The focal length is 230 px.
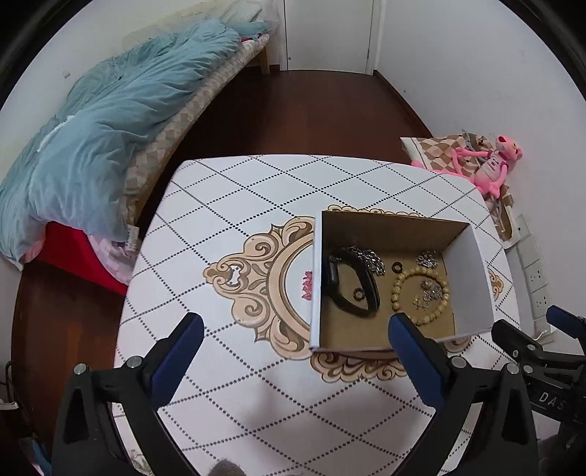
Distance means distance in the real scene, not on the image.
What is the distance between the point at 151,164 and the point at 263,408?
505mm

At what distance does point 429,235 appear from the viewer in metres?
0.216

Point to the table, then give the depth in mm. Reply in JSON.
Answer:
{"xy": [227, 205], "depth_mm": 293}

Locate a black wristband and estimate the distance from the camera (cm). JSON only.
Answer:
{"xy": [352, 286], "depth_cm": 23.4}

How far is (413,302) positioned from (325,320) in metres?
0.102

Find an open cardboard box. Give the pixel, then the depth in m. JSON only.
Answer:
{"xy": [473, 264], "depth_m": 0.182}

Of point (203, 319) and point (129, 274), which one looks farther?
point (129, 274)

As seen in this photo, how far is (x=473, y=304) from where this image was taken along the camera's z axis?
0.577ft

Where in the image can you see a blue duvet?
[110,125]

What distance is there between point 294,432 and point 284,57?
8.037 ft

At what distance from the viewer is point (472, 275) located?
18.2 centimetres

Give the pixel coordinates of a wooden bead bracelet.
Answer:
(419,293)

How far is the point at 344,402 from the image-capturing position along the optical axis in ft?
0.582

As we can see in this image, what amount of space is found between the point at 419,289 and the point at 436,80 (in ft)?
4.261

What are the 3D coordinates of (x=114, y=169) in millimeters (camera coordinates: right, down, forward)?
(-306, -135, 274)

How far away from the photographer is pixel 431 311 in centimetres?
21.5

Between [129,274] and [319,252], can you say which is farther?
[129,274]

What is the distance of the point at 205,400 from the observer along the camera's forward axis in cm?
17.8

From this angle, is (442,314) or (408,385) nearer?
(408,385)

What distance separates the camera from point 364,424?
0.164 meters

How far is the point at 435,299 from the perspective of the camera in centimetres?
22.0

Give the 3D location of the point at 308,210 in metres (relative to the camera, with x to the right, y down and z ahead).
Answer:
(0.018, -0.049, 0.286)
